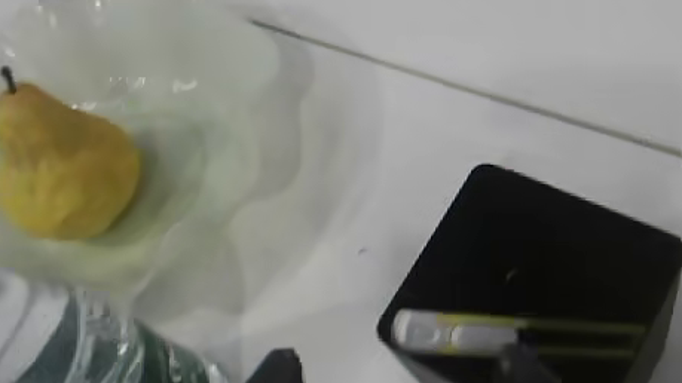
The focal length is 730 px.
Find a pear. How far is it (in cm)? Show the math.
Position in the image: (61, 162)
Endpoints: (19, 226), (80, 110)
Apparent size = √((80 - 19)² + (226 - 110)²) = 131 px
Actual size ≈ 6.8 cm
Depth = focal length × actual size / apparent size = 730 × 6.8 / 131 = 37.9 cm
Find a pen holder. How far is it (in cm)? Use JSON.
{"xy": [544, 259], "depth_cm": 24.2}
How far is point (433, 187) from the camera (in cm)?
38.1
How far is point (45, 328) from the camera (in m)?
0.241
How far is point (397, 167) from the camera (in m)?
0.393
